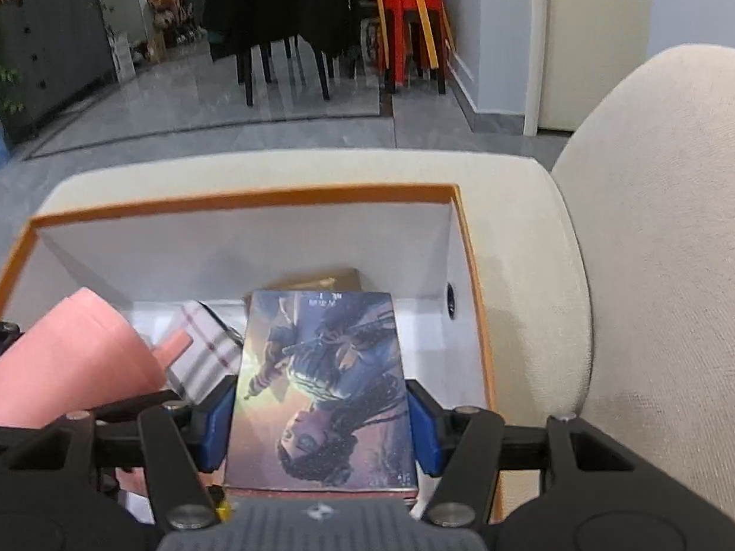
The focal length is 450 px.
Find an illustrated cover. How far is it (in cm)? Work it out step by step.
Position in the image: (324, 387)
Edges: (236, 391), (406, 395)
Apparent size = √((406 − 236)² + (395 − 391)²) = 170 px
True size ≈ 4.8 cm
Distance = focal length × true size / apparent size = 450 × 4.8 / 170 = 12.7 cm
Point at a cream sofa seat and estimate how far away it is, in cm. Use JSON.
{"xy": [271, 168], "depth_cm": 43.9}
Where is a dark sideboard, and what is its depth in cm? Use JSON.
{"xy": [51, 44], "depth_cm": 218.9}
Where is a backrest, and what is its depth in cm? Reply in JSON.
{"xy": [686, 251], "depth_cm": 20.3}
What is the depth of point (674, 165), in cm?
22.5
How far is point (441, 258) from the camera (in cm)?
26.9
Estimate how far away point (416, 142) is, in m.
1.569
